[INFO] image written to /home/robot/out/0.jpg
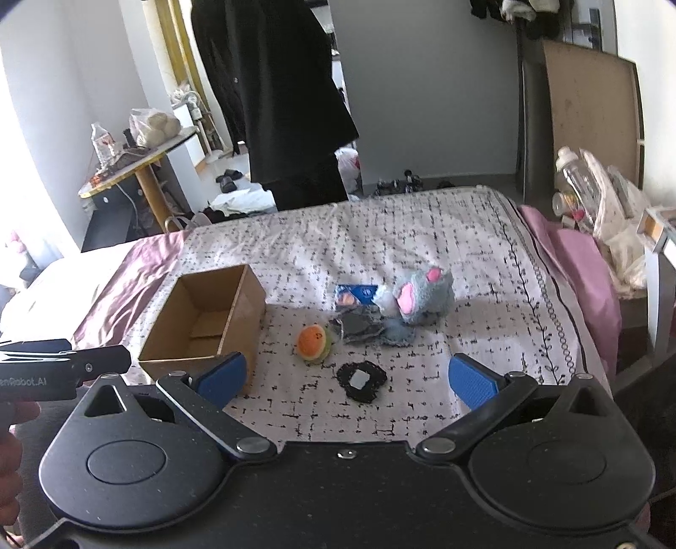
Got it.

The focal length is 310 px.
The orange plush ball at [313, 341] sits 44.7 cm from the camera.
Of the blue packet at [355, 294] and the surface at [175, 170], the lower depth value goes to the blue packet at [355, 294].
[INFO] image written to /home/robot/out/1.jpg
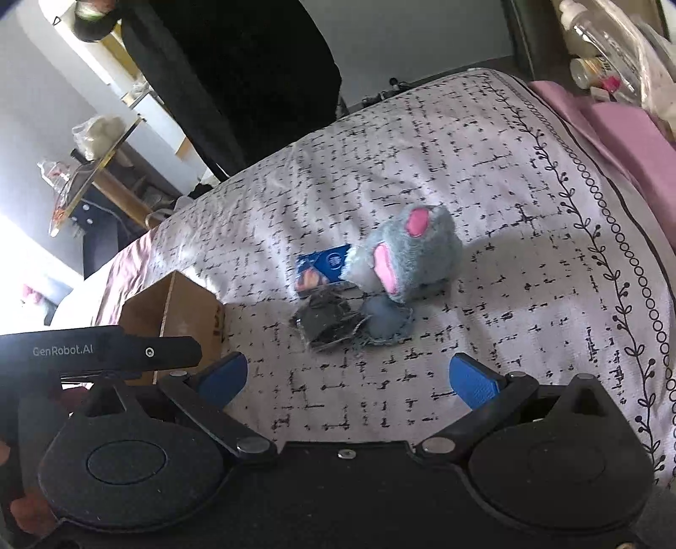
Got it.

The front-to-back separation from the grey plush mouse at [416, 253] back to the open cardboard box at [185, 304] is 10.8 cm.
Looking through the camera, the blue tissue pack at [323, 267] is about 35.5 cm away.
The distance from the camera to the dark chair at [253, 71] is 67.1 cm.
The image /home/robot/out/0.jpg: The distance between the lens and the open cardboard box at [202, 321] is 55.0 cm.
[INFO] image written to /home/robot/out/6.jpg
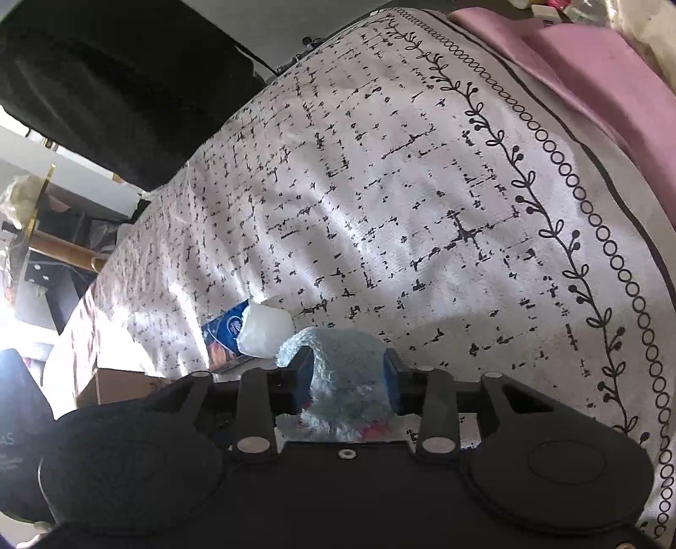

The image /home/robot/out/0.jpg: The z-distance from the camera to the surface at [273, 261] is 67.4 cm.
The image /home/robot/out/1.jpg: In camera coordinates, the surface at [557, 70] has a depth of 39.1 cm.
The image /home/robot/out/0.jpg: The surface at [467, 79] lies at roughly 128.2 cm from the camera.
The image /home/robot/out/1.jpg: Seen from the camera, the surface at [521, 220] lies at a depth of 28.4 cm.
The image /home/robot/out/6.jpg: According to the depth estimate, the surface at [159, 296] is 41.2 cm from the camera.
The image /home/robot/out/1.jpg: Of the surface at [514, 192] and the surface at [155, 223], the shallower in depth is the surface at [514, 192].
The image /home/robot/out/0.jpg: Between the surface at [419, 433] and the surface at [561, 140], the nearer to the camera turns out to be the surface at [419, 433].
